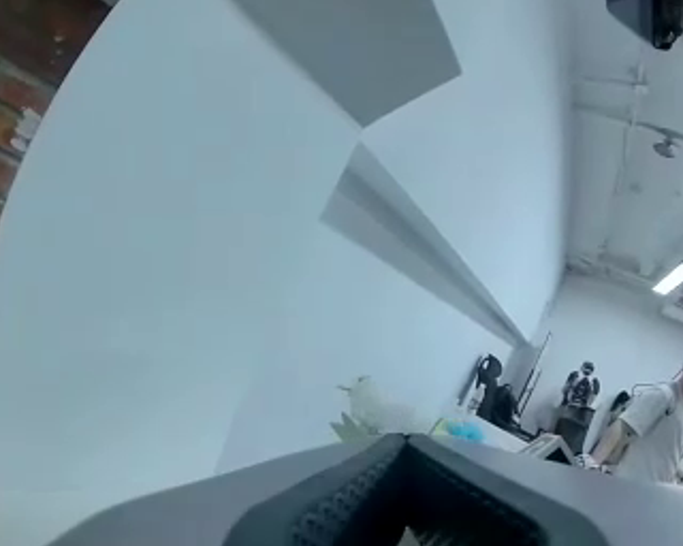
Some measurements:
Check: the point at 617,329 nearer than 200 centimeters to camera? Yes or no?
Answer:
no
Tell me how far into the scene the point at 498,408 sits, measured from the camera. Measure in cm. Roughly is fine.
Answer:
I'd say 243 centimeters.
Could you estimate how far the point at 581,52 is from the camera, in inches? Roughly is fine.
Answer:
58 inches.
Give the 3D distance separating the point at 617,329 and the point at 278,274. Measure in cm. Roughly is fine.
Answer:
Somewhere around 561 centimeters.
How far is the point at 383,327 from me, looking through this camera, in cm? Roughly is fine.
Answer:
The point at 383,327 sits about 125 centimeters away.
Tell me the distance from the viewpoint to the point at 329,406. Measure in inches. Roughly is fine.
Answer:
It's roughly 45 inches from the lens.
